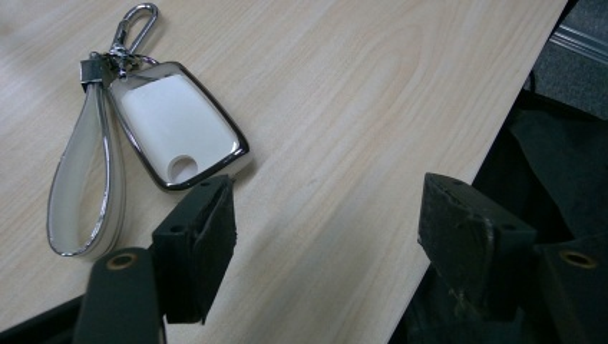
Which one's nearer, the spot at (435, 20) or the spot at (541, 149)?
The spot at (435, 20)
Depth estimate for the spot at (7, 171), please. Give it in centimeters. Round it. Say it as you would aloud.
Fourteen centimetres
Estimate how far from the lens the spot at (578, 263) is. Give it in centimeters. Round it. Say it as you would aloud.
Six centimetres
